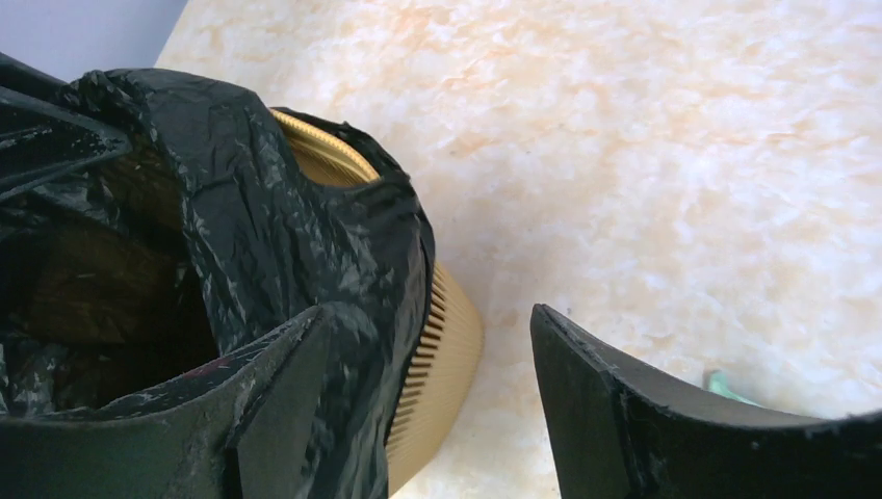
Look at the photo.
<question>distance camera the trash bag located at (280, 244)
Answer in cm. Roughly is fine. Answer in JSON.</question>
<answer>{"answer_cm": 18}</answer>
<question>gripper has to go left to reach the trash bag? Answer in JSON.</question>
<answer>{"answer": true}</answer>
